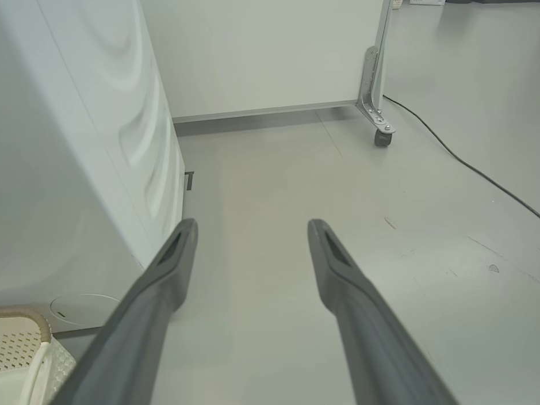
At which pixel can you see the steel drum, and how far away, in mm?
The camera can't see the steel drum from here.

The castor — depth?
The range from the camera to the castor is 828 mm.

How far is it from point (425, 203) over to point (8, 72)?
Measured point to point, point (425, 203) and point (8, 72) are 745 mm apart.

